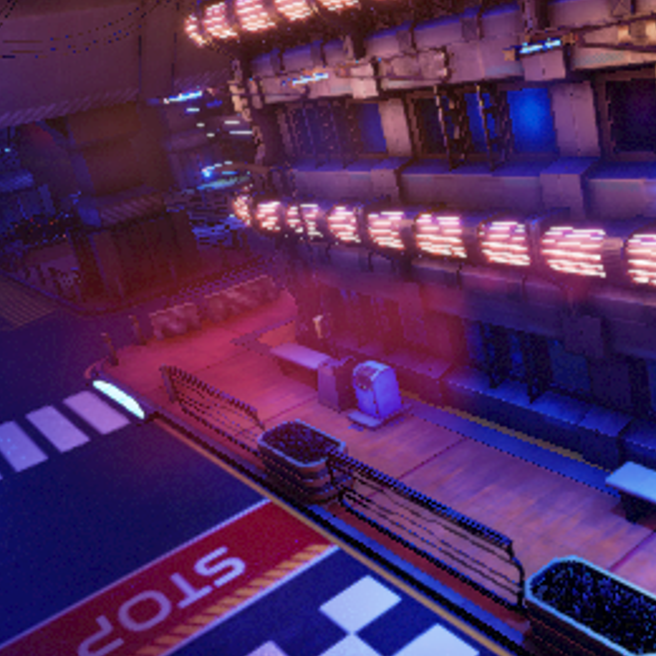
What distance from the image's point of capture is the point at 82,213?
36.9 meters

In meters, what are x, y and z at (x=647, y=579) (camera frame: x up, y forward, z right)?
(-3.62, 11.27, 4.68)

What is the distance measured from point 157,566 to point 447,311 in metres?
7.29

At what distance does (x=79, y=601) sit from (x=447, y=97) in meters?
11.2

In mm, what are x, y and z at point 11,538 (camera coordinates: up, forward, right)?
(-4218, 18094, -6192)

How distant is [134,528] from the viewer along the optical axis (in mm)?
17114

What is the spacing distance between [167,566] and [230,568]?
133 cm

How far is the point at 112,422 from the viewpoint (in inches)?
896

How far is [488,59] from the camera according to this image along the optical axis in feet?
42.9

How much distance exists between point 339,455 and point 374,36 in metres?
8.00

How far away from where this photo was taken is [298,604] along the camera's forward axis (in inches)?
527

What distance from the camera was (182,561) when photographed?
15513 mm

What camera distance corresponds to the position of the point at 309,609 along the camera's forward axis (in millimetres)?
13205

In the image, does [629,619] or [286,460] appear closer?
[629,619]

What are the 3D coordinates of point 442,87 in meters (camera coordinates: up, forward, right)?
(4.54, 14.74, 2.24)

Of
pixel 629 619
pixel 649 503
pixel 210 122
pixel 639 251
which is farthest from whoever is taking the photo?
pixel 210 122

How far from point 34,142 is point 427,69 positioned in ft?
173

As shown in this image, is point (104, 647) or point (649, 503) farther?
point (104, 647)

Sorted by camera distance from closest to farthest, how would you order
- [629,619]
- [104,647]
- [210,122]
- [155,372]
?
[629,619]
[104,647]
[155,372]
[210,122]

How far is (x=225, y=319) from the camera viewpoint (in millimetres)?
28613

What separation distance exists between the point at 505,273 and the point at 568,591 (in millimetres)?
6404

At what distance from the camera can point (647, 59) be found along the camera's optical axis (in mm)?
10441

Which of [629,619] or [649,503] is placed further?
[649,503]
